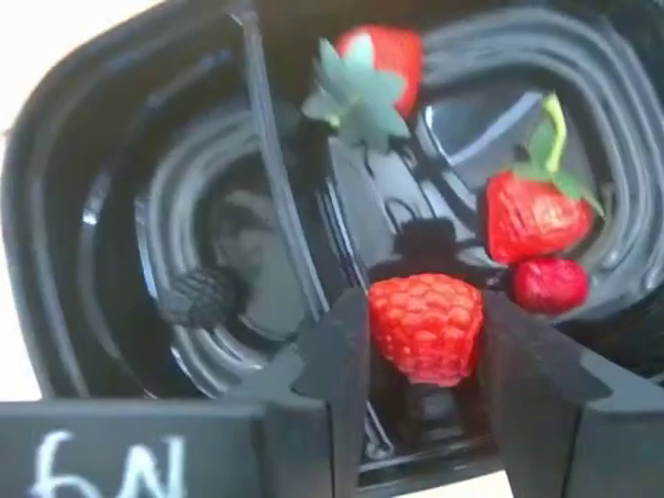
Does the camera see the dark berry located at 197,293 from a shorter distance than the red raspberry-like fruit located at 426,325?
nope
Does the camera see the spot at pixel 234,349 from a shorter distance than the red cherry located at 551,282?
nope
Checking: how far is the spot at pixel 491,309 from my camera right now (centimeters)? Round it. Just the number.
9
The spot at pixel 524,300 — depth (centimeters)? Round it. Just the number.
13
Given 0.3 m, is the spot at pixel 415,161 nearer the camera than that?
yep
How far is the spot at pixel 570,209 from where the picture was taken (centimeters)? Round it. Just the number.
13
